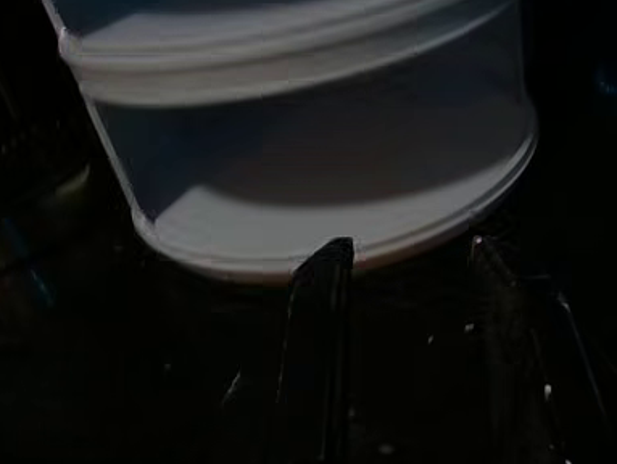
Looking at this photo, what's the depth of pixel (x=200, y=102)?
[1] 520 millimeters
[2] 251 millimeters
2

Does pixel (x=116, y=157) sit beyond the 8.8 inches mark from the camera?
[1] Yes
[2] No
1

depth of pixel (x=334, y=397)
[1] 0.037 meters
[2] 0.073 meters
2

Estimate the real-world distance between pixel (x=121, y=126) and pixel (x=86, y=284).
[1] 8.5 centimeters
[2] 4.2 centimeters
1

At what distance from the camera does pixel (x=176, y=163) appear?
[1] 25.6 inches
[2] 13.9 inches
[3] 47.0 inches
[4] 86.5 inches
2

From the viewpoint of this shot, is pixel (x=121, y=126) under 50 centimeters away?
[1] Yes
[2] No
1

